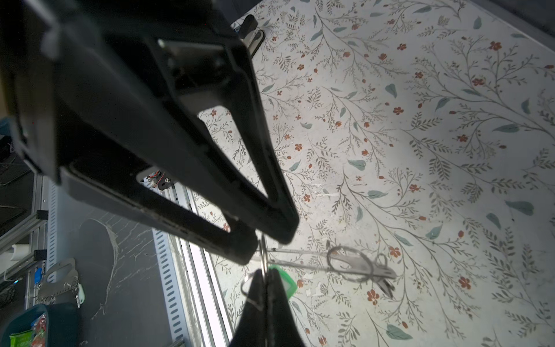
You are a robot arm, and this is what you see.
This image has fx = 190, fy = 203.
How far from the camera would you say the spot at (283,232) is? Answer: About 81mm.
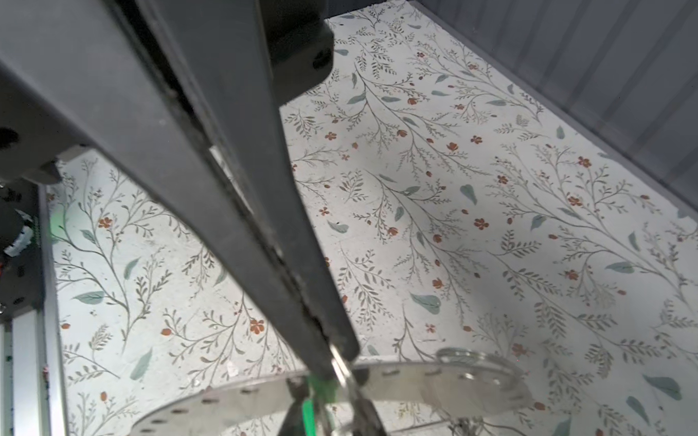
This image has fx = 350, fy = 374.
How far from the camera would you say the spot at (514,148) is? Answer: About 510mm.
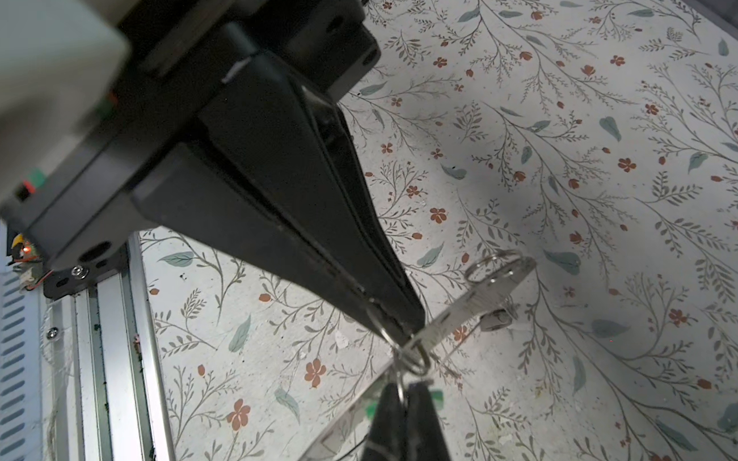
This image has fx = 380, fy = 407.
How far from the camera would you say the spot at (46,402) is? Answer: About 354mm.
